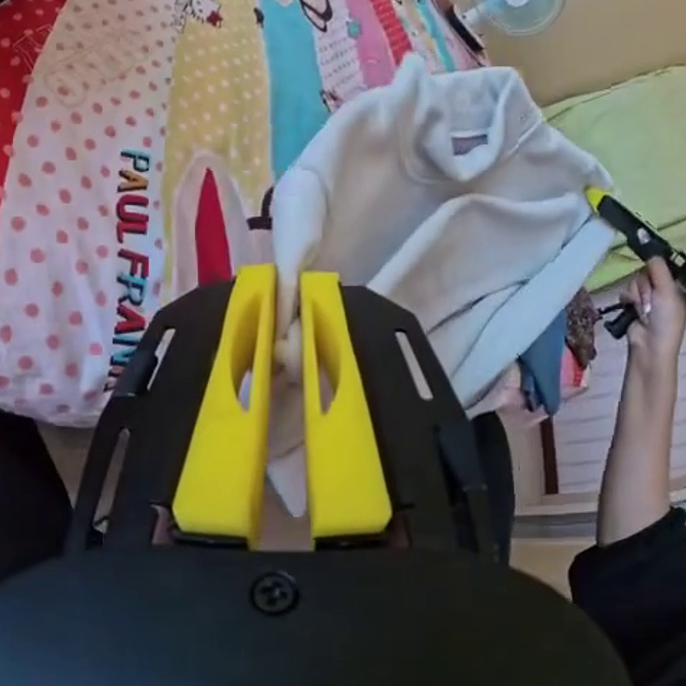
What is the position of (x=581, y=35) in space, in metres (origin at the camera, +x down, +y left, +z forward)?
(-1.408, -1.223, 1.434)

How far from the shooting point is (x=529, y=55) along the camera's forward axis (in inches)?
62.45

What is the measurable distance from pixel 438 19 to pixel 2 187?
1427 mm

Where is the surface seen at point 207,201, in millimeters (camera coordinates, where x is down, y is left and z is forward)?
(-106, 102, 284)

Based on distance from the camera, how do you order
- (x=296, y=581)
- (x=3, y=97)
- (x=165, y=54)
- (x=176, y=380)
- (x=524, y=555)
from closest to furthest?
(x=296, y=581) < (x=176, y=380) < (x=3, y=97) < (x=165, y=54) < (x=524, y=555)

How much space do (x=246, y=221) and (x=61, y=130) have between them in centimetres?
15.7

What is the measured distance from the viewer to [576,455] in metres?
2.268

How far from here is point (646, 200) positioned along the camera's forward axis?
5.514 feet

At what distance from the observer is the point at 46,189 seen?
0.189 m

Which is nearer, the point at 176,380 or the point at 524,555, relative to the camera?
the point at 176,380

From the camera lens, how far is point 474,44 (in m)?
1.231

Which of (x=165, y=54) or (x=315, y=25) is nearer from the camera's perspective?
(x=165, y=54)

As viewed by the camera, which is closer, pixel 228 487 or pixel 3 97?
pixel 228 487

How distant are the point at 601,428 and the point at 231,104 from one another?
8.533 ft

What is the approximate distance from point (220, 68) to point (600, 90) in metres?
2.432

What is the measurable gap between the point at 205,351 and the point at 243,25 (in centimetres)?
46.0

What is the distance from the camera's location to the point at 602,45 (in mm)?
1478

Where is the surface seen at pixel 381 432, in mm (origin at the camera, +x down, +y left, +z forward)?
(18, -8, 80)

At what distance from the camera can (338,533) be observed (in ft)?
0.218

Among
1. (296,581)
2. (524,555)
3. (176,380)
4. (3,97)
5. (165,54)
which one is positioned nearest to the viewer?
(296,581)

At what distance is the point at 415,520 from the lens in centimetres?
6.8

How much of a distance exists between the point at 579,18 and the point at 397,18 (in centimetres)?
134.7

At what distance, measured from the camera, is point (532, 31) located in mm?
1148
